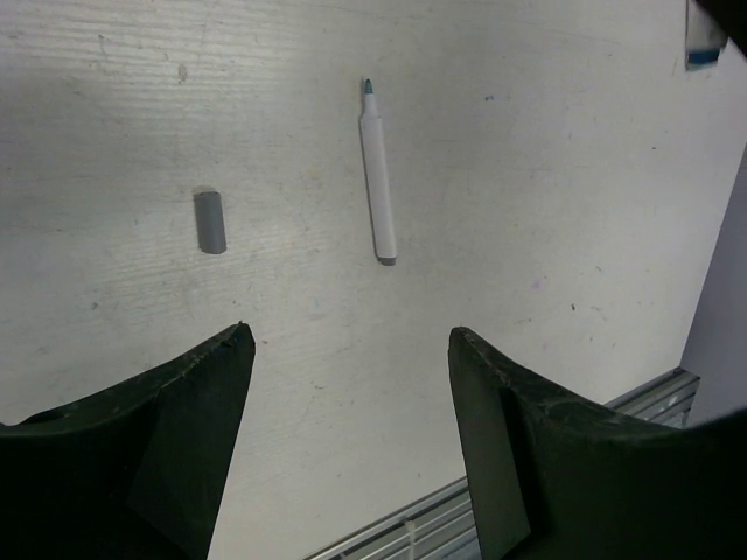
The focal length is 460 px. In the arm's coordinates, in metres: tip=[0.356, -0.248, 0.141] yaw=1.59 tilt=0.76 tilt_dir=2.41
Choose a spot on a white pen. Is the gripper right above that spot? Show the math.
White pen: at (371, 133)
Spot straight below the gripper: (230, 247)
Gap right in the picture ≈ 0.084 m
Gap up in the picture ≈ 0.057 m
Picture right, in the arm's axes = (cos(yaw), sin(yaw)) = (cos(1.59), sin(1.59)) = (-0.019, 1.000)
Picture up, in the arm's axes = (-sin(yaw), cos(yaw)) = (-1.000, -0.019)
Move = gap right * picture right + gap up * picture up = 0.084 * (-0.019, 1.000) + 0.057 * (-1.000, -0.019) = (-0.059, 0.083) m
Target = tip + move = (0.356, -0.248) + (-0.059, 0.083) = (0.297, -0.165) m
Distance to move = sqrt((-0.059)^2 + 0.083^2) = 0.102 m
Lined up (within 0.02 m)? 0.102 >= 0.02, so no
